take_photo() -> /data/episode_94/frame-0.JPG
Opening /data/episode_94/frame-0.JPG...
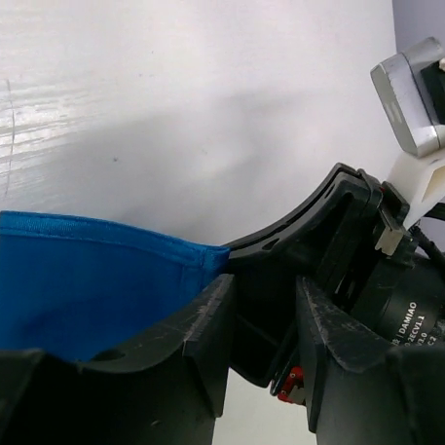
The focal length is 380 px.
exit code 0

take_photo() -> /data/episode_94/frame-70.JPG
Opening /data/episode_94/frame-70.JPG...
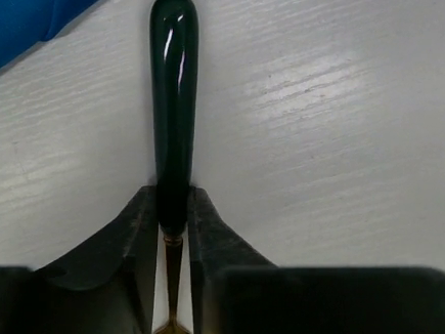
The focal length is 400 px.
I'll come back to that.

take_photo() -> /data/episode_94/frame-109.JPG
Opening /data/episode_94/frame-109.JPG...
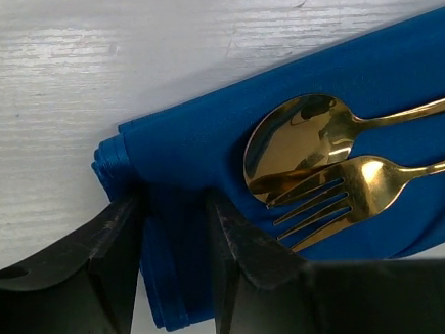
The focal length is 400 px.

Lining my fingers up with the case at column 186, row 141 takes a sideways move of five millimetres right.
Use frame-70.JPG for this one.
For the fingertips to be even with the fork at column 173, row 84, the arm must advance fourteen millimetres.
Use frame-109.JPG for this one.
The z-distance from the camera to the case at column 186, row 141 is one hundred thirty-six millimetres.
